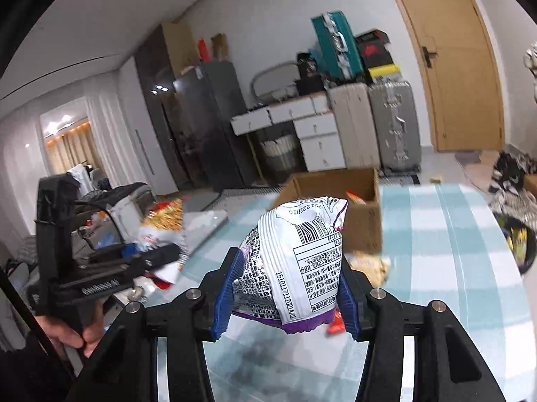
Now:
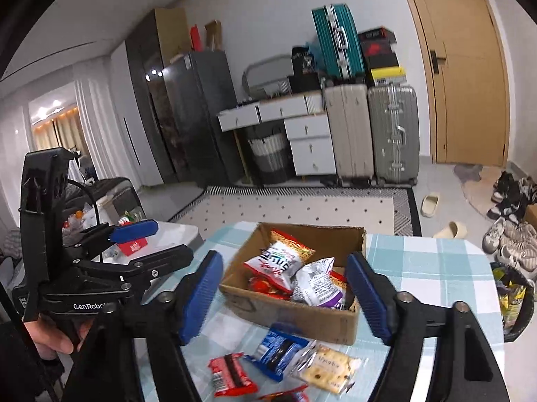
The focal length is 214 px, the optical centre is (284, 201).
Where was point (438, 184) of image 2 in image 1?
[440, 169]
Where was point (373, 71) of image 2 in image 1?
[371, 70]
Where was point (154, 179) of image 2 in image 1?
[168, 187]
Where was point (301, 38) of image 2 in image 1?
[303, 45]
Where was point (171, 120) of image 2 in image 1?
[184, 128]
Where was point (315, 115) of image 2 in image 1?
[322, 114]
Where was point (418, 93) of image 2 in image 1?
[413, 87]
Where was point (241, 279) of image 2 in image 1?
hidden
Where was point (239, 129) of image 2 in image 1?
[251, 132]
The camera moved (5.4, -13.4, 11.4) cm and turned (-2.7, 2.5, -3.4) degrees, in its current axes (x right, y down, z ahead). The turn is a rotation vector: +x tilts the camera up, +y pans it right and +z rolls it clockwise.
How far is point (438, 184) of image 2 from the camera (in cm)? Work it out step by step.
Same point in image 1: (440, 169)
Lens distortion: too large to triangulate
Depth ≈ 151.2 cm
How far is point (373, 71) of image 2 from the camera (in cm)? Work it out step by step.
Same point in image 1: (371, 70)
Lens distortion: too large to triangulate
Depth ≈ 132.7 cm
